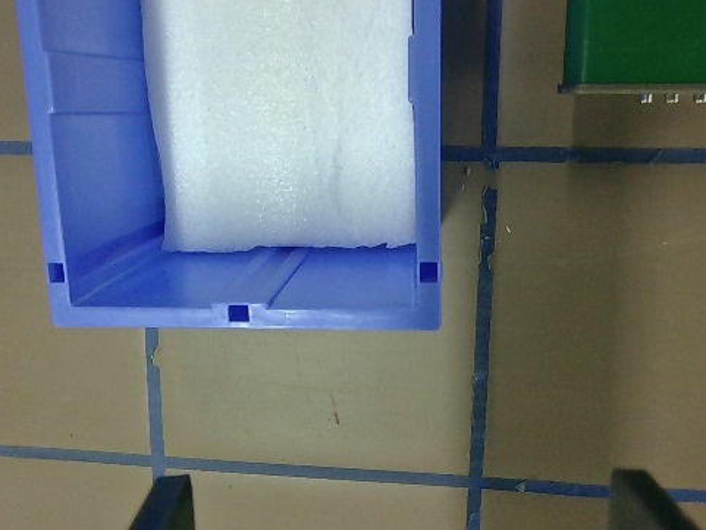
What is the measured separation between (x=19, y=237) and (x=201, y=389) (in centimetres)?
17.3

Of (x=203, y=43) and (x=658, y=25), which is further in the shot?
(x=203, y=43)

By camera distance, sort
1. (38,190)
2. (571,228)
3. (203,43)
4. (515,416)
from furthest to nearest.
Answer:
(515,416)
(571,228)
(203,43)
(38,190)

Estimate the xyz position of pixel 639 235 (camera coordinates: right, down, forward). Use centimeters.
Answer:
(18.7, -1.9, 44.8)

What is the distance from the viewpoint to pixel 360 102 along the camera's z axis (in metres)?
0.415

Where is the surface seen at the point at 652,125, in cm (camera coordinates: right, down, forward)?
(19.0, -8.8, 43.1)

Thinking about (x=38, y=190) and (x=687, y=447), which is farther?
(x=687, y=447)

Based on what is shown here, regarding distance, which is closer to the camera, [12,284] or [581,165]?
[581,165]

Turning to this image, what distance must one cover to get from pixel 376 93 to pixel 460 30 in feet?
0.234

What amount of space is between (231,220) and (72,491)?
0.268m

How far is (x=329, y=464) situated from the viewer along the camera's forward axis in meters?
0.509

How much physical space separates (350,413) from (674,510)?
38.1cm

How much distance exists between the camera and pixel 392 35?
405 millimetres

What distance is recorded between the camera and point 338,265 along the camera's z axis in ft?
1.353

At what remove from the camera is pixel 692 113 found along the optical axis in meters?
0.427

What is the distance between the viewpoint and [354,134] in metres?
0.420

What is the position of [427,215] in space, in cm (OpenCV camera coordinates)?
(3.5, -2.4, 32.0)

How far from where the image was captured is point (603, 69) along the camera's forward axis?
14.20 inches

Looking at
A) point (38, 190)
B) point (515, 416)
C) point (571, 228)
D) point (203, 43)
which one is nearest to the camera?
point (38, 190)

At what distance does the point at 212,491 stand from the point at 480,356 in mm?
230

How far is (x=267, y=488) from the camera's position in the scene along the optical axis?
1.702 ft

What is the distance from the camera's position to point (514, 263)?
0.460 metres

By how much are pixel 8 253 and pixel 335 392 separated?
0.855 feet
